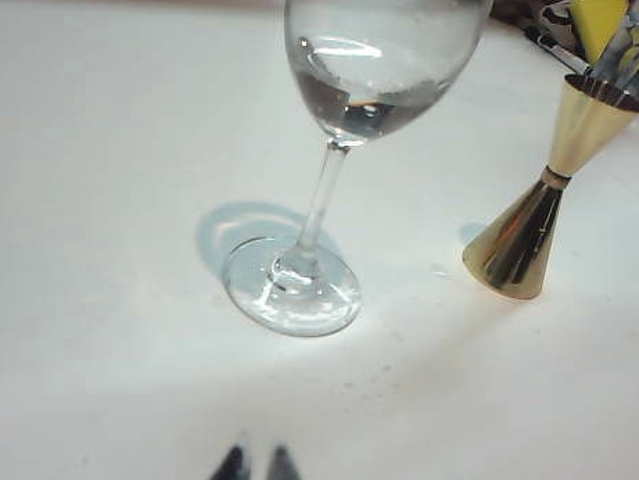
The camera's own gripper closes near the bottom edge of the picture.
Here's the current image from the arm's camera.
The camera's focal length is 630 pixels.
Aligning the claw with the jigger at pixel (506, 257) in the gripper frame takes 12 cm to the right and 12 cm down.
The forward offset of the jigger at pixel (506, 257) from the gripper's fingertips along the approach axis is 25 cm.
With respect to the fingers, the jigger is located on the right.
